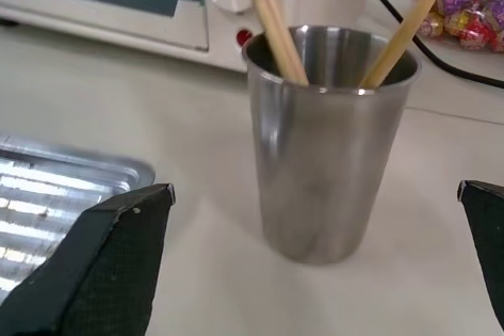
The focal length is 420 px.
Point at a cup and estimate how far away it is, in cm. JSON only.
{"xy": [324, 147], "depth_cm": 15.4}
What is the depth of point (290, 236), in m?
0.185
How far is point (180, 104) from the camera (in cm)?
32.3
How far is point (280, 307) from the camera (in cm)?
17.2
